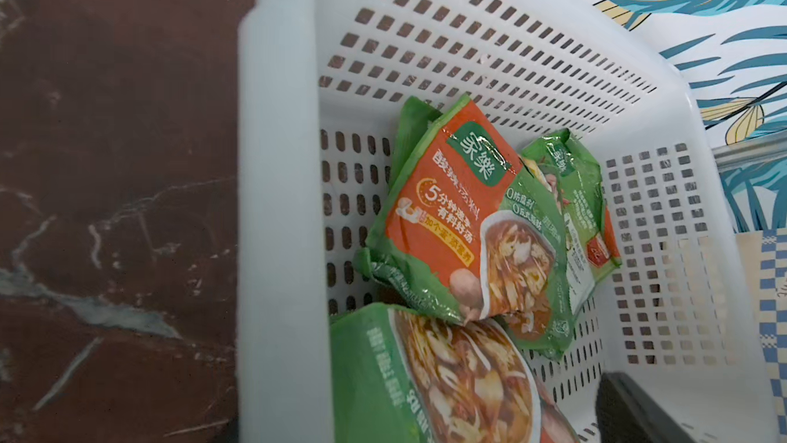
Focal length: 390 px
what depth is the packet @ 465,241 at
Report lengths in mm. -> ~199 mm
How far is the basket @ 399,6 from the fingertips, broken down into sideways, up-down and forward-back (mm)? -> left by 19 mm / up by 71 mm / forward by 106 mm
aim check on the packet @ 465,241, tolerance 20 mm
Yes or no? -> no
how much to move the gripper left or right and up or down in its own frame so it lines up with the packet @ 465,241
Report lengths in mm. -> right by 9 mm / down by 33 mm
